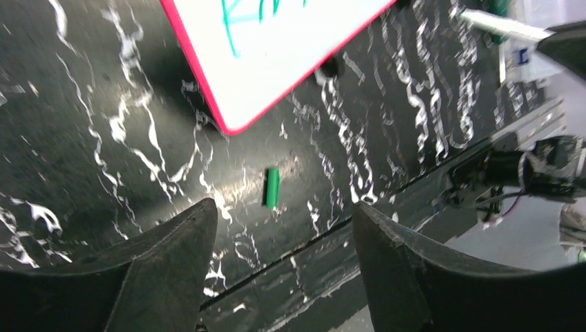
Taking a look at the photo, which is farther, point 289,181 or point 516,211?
point 516,211

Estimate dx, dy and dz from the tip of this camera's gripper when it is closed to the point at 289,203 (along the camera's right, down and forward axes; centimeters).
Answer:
(0.5, 2.1, 19.0)

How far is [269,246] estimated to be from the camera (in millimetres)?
330

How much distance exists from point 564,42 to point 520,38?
1.10 inches

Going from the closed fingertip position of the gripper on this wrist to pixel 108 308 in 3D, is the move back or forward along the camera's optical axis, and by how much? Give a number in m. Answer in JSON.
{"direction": "back", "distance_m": 0.091}

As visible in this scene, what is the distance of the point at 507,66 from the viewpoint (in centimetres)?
51.1

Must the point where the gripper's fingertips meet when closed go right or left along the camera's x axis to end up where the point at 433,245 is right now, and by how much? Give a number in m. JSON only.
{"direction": "right", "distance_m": 0.045}

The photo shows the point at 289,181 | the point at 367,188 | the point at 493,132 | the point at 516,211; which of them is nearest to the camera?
the point at 289,181

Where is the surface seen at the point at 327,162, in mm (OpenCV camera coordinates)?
(48, -8, 360)

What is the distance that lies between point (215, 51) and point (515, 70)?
1.778 feet

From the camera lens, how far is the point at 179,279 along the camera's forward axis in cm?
9.5

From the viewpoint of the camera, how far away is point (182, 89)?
27.9 cm

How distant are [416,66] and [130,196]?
0.40 meters

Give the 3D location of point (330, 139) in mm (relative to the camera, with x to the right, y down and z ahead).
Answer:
(52, -36, 361)

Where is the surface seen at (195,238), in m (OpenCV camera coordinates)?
(-0.034, 0.026, 0.112)

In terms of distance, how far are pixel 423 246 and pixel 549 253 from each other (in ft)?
2.62

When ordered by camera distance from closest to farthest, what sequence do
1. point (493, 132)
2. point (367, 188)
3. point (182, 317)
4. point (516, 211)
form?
point (182, 317), point (367, 188), point (493, 132), point (516, 211)

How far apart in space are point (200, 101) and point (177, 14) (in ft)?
0.43

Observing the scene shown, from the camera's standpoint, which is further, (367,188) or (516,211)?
(516,211)

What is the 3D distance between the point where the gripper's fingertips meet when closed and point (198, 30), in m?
0.11

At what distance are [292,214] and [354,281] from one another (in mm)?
134

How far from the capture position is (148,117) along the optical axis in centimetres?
26.7

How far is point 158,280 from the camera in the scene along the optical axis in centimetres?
8.0

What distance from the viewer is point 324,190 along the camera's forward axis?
361 millimetres

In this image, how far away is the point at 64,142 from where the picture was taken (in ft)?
0.78

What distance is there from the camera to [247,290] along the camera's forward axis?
1.060ft

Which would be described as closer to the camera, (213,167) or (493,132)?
(213,167)
